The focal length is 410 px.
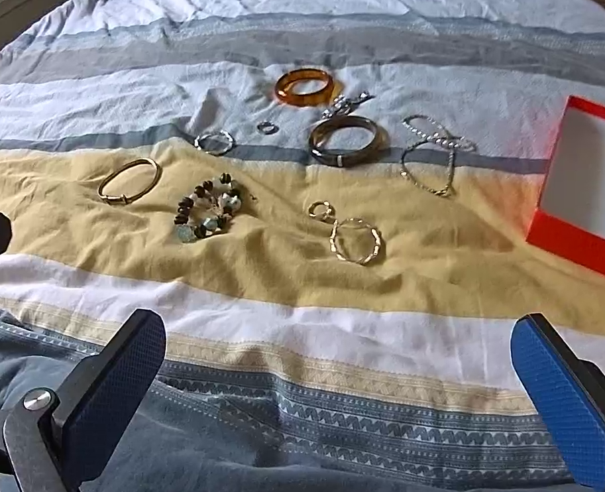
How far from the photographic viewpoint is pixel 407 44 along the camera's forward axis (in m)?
0.539

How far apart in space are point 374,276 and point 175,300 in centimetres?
14.6

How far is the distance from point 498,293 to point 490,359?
5.4 centimetres

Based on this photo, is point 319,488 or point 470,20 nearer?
point 319,488

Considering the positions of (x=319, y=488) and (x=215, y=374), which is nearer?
(x=319, y=488)

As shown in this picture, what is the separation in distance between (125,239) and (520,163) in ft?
1.233

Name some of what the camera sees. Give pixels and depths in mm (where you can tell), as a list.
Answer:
- bed (262, 408): 233 mm
- chains (435, 153)

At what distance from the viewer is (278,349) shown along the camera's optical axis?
0.245 m

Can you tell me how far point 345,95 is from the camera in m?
0.464

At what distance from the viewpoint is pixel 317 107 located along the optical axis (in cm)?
45.8

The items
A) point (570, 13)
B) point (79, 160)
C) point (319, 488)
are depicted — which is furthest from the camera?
point (570, 13)

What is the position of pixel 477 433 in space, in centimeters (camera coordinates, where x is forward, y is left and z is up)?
(20.2, -9.6, -11.0)

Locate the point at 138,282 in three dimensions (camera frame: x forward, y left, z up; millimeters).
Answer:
(309, 132, -31)

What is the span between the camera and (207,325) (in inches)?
10.44

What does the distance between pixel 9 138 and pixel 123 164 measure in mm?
278

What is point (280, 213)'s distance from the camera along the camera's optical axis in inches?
13.69

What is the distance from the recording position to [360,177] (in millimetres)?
366

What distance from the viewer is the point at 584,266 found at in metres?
0.267
